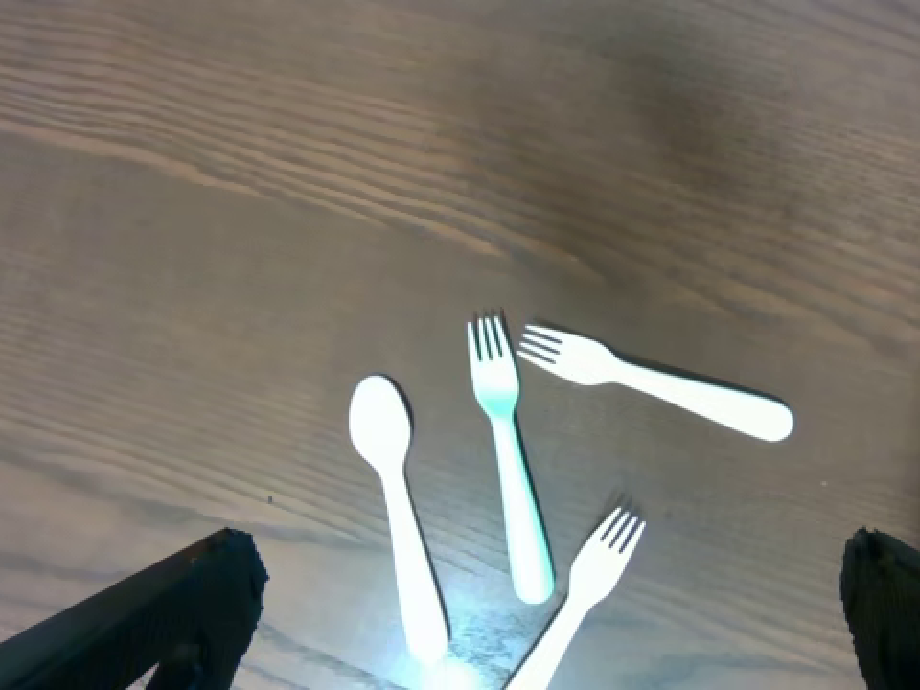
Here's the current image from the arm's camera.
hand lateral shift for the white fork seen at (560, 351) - right 0.9 centimetres
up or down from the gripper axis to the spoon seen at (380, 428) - down
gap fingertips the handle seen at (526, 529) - 25.9 centimetres
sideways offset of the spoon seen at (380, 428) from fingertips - left 9.5 centimetres
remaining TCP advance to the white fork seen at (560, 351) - 25.3 centimetres
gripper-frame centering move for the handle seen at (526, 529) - left 1.1 centimetres; down 17.1 centimetres
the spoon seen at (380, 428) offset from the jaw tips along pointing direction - 22.8 centimetres
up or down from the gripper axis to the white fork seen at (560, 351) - down
